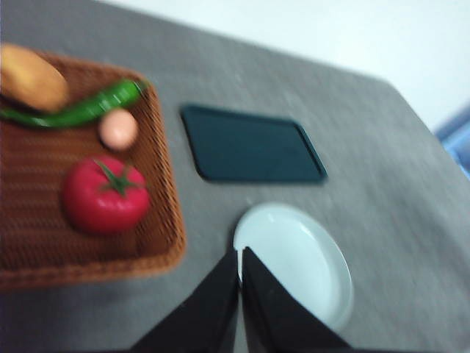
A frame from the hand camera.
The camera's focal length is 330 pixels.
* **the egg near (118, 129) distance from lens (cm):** 40.8
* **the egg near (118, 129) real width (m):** 0.047
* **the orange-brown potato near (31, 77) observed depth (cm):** 34.4
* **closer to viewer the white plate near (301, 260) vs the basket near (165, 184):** basket
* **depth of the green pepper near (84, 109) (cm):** 41.2
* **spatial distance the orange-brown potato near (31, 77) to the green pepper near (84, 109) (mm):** 74
